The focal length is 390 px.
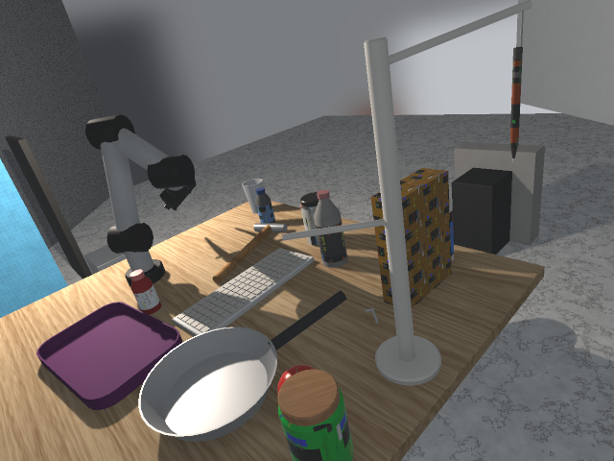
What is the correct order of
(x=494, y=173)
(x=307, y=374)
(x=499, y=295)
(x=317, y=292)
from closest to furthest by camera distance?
(x=307, y=374) → (x=499, y=295) → (x=317, y=292) → (x=494, y=173)

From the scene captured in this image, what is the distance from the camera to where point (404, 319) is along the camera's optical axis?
62.4 centimetres

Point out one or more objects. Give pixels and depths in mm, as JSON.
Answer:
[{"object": "pen", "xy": [515, 99], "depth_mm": 502}, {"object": "bottle", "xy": [264, 206], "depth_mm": 1280}, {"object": "hammer", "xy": [248, 249], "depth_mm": 1144}, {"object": "jar", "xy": [315, 418], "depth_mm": 470}]

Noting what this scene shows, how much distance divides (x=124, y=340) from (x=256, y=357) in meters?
0.342

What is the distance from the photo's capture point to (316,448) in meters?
0.486

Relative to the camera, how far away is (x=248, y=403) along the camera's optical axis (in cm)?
65.7

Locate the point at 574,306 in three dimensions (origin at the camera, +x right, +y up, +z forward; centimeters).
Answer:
(115.0, -32.8, 169.4)

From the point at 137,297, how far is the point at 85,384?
22.4cm

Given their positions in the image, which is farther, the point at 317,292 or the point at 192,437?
the point at 317,292

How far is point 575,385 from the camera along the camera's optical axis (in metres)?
1.359

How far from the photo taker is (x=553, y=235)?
2217 millimetres

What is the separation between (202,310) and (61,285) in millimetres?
1757

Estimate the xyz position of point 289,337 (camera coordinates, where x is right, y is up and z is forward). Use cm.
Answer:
(-3.3, -19.8, 73.0)

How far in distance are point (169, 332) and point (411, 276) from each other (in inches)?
21.19

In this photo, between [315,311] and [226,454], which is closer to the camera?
[226,454]

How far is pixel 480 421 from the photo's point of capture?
1307 millimetres

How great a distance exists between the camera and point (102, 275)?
121.6 centimetres

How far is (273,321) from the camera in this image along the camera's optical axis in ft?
2.792
